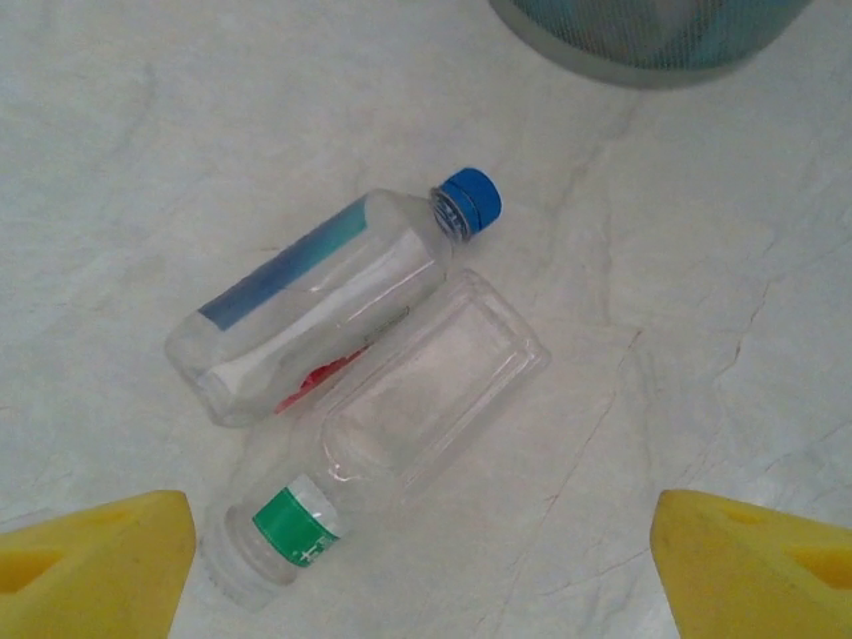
For the blue-capped bottle to be centred across the width of the image, it must move to the right.
The vertical direction in the picture that takes the blue cap at [469, 189] to the blue-capped bottle is down.
To reach the blue cap at [469, 189], the blue-capped bottle would have to move horizontally in the image, toward the right.
